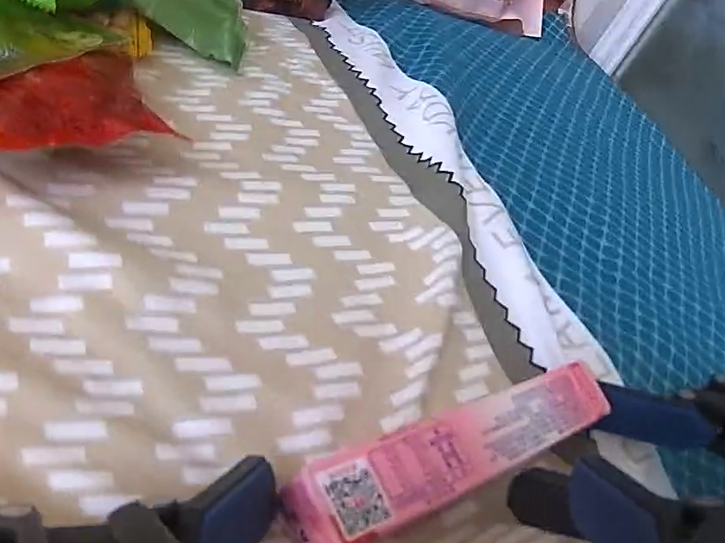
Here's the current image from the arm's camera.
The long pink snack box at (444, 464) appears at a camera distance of 0.162 meters.
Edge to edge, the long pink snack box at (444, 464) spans 0.022 meters.
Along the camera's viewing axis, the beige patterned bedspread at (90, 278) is 0.165 meters out.
